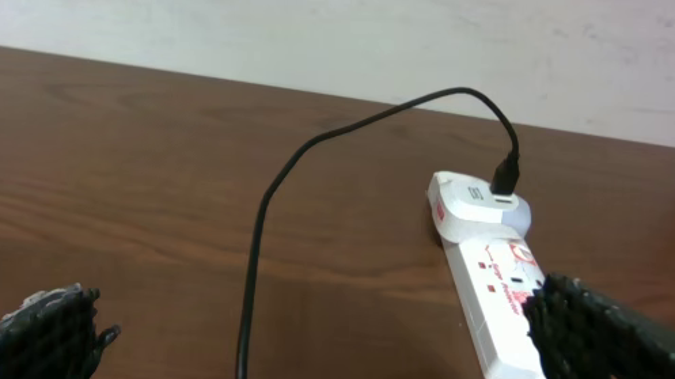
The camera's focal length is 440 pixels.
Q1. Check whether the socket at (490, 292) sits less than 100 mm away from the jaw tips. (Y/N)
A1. N

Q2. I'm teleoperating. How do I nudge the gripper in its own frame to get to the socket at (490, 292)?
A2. right 126 mm, down 133 mm and forward 163 mm

